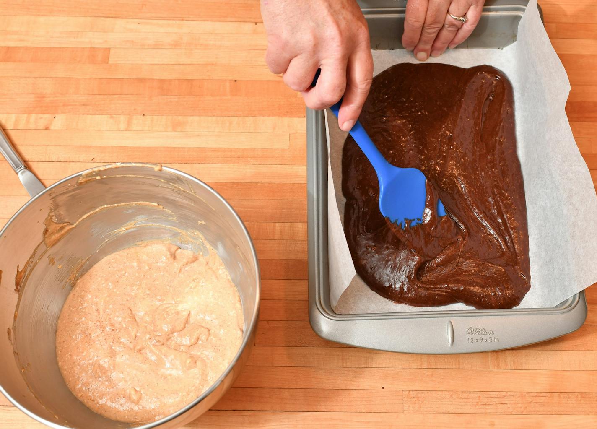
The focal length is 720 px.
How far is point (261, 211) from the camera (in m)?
0.688
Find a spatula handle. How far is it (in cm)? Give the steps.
Pixel: (366, 144)
Opposite edges: (335, 103), (385, 172)
Apparent size = √((385 - 335)² + (172 - 103)²) = 85 px
Physical size ≈ 7.7 cm
Distance = focal length · physical size / apparent size = 720 · 7.7 / 85 = 65.2 cm
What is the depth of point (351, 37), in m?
0.581
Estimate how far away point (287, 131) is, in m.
0.716
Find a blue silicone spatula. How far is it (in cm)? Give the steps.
Pixel: (393, 181)
Opposite edges: (315, 75), (421, 220)
Apparent size = √((421 - 315)² + (220 - 75)²) = 180 px
Physical size ≈ 16.5 cm
Distance = focal length · physical size / apparent size = 720 · 16.5 / 180 = 66.0 cm
